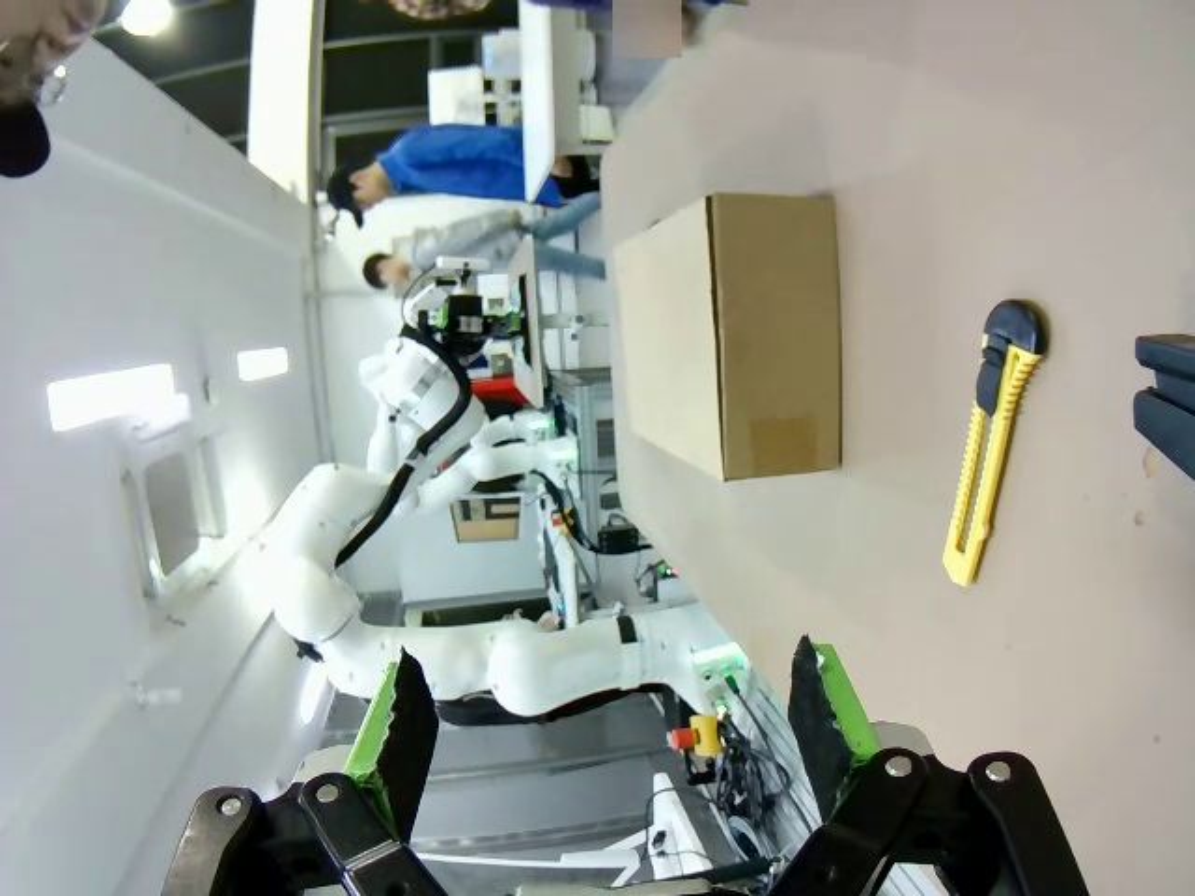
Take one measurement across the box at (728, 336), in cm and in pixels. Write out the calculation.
True size ≈ 18.4 cm
Opposite edges: (723, 194), (734, 478)
Size in pixels = √((734 − 723)² + (478 − 194)²) = 284 px
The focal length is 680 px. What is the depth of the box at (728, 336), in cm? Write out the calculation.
Depth = focal length × true size ÷ size in pixels = 680 × 18.4 ÷ 284 = 44.1 cm
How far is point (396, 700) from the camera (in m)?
0.130
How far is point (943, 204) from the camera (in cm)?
30.2
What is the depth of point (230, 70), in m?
5.027
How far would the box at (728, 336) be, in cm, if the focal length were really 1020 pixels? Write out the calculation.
Depth = focal length × true size ÷ size in pixels = 1020 × 18.4 ÷ 284 = 66.1 cm
